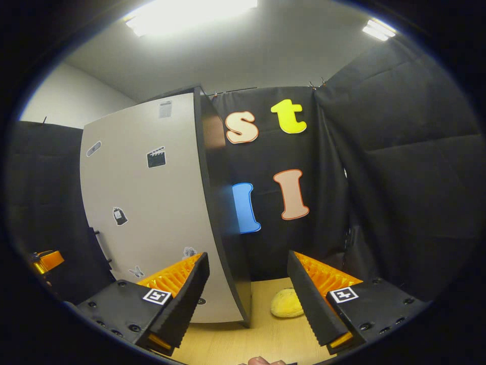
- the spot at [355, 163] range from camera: 0.652 meters
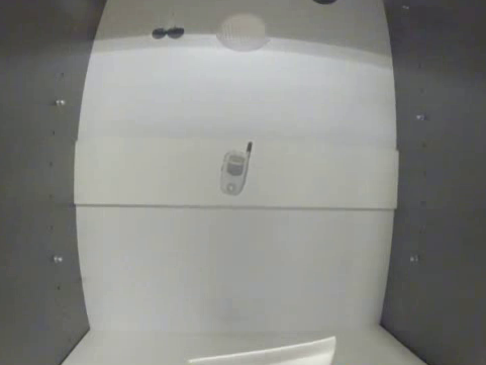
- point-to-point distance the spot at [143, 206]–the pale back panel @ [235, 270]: 0.125 meters
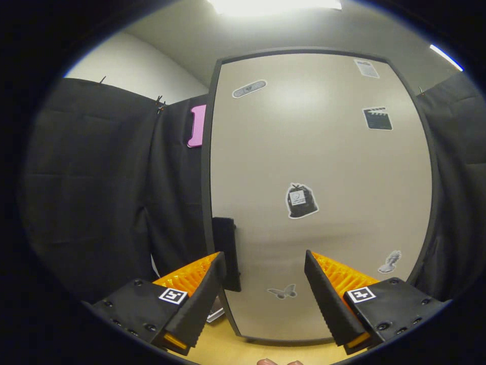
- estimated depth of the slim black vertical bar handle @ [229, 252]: 0.202 meters
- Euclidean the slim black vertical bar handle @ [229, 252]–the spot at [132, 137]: 1.204 meters
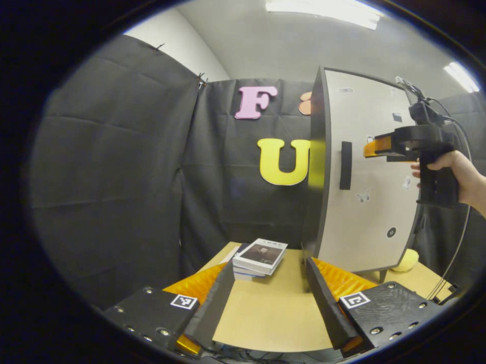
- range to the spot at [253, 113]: 1.028 meters
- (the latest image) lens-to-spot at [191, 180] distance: 1.031 meters
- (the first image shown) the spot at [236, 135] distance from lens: 0.907 meters
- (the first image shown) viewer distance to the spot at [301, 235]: 0.840 meters
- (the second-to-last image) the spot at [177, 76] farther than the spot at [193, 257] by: 1.189 meters
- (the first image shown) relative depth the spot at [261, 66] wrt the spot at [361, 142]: 0.985 meters
